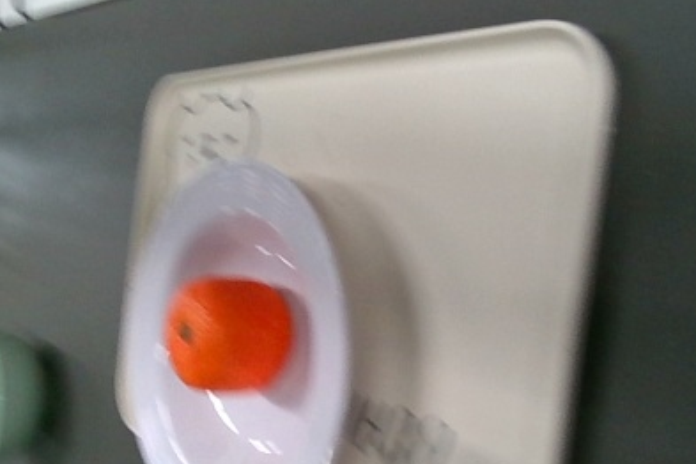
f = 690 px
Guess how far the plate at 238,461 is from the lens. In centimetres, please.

40.9 cm

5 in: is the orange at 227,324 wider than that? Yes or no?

no

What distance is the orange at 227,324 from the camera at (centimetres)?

36.4 cm

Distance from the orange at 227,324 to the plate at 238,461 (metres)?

0.096 m

